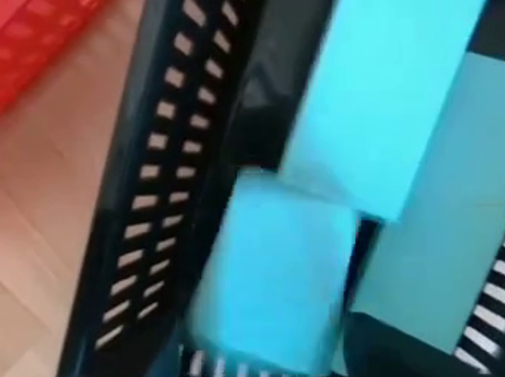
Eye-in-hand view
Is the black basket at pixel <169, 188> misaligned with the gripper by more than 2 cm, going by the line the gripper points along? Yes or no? yes
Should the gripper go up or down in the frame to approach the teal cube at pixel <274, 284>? up
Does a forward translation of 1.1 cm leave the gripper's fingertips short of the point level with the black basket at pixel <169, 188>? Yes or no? yes
